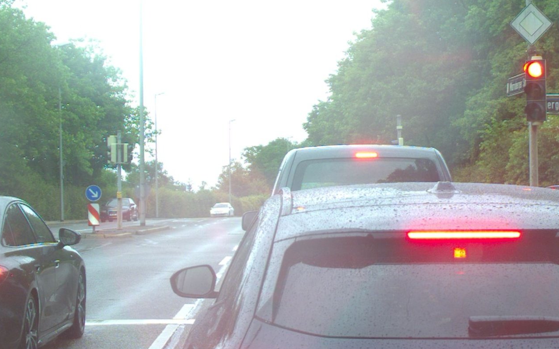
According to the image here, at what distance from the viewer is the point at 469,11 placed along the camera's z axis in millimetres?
66434

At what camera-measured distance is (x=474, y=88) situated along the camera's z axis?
2773 inches

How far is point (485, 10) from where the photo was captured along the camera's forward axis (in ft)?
202

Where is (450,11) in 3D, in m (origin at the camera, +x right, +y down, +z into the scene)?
(7.43, -7.03, 65.96)

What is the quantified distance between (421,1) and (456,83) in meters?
5.08

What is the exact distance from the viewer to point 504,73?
65.8 meters

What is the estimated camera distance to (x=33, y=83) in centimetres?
7970

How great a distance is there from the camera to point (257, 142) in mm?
11739

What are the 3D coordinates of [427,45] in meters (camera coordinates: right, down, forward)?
(6.41, -5.57, 65.77)

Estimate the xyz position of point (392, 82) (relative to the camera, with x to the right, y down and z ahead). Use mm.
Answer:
(4867, -3956, 65568)

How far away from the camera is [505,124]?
182 ft

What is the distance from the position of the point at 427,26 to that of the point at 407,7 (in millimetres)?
3622

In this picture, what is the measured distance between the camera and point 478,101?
66.1 m

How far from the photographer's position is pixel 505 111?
58.0m

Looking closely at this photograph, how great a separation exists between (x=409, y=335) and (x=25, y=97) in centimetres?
7735
